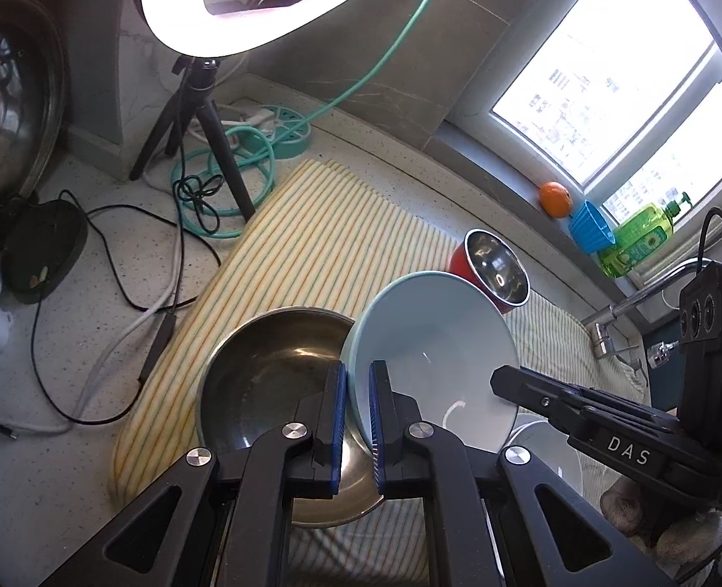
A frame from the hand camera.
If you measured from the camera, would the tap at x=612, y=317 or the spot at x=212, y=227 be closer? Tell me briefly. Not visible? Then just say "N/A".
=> It's the spot at x=212, y=227.
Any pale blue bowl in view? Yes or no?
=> Yes
